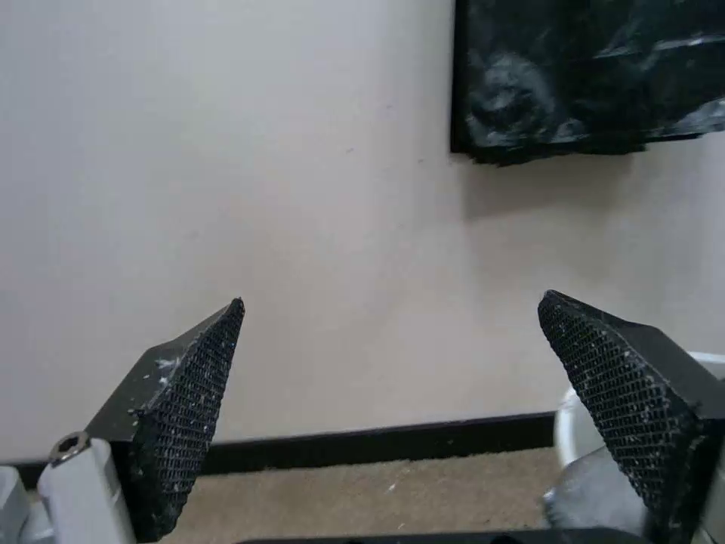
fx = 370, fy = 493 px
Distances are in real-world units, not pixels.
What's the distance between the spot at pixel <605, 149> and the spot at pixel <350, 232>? about 361 millimeters
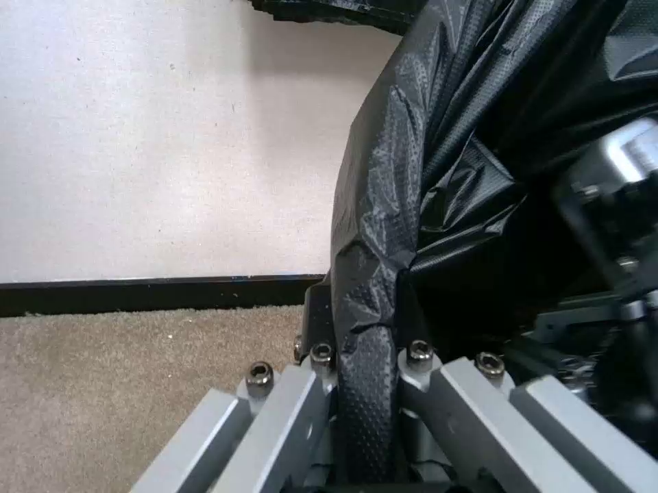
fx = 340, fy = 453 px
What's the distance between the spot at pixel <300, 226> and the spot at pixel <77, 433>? about 384 millimeters
